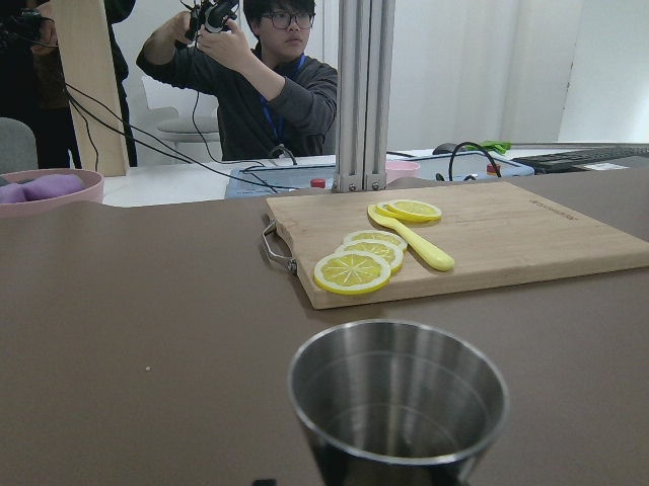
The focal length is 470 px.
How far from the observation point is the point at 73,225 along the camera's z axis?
0.518 metres

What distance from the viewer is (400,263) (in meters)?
0.376

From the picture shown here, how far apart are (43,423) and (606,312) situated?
0.381m

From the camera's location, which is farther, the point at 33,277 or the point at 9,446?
the point at 33,277

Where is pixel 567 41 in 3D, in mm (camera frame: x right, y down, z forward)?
(1100, -932, 2134)

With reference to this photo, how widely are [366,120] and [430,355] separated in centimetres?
51.1

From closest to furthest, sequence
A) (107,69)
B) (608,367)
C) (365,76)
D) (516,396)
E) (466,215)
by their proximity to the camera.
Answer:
1. (516,396)
2. (608,367)
3. (466,215)
4. (365,76)
5. (107,69)

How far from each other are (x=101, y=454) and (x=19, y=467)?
0.036 m

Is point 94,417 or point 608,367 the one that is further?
point 608,367

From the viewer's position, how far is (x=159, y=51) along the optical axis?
1.203 meters

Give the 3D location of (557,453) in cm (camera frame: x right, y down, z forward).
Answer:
(11.4, 10.3, 23.2)

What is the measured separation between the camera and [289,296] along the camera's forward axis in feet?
1.232

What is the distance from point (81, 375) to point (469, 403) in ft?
0.833

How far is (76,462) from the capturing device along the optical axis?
8.81 inches

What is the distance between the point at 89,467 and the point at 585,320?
1.085 ft

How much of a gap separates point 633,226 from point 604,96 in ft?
6.920

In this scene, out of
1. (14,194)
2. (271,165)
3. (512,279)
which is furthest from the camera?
(271,165)

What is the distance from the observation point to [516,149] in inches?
55.70

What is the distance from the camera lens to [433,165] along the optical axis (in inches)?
43.73

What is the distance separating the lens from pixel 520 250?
421mm

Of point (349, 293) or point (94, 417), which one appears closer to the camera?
point (94, 417)

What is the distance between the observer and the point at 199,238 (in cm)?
48.8

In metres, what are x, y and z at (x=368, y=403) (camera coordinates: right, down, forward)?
(0.011, 0.042, 0.124)
